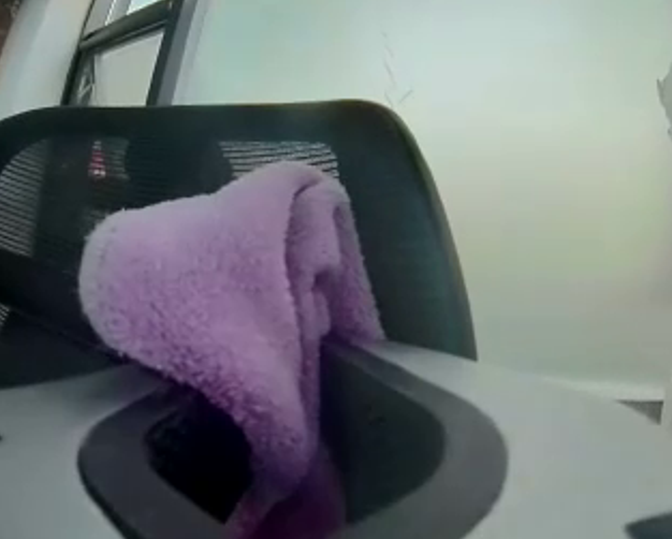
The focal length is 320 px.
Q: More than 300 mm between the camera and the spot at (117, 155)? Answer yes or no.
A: no
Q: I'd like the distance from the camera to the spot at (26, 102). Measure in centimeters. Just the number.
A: 108.1
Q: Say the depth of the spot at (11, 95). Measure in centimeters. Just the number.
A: 107.2
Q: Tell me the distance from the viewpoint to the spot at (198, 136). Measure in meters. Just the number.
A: 0.167
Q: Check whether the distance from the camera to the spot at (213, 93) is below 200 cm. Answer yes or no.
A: yes
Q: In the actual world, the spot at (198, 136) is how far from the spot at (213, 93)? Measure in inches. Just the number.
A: 40.5
